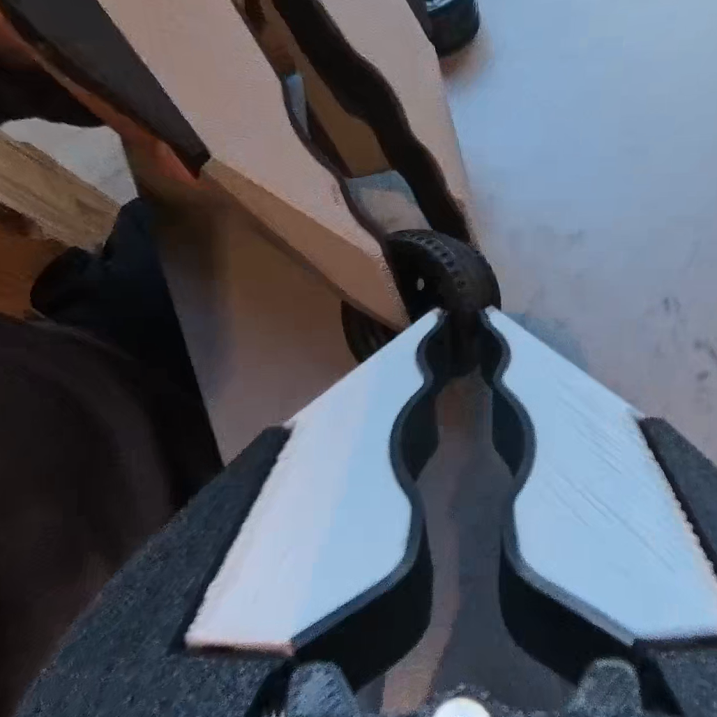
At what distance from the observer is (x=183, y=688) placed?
0.205 feet

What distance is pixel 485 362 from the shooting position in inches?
4.87

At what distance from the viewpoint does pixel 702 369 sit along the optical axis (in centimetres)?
14.4

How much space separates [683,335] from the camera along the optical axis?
0.148 m

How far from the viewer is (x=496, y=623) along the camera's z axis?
148 millimetres

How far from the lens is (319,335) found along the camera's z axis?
19.6 cm

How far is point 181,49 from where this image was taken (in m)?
0.133

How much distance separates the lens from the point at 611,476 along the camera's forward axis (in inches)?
3.10

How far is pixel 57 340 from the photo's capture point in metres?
0.279
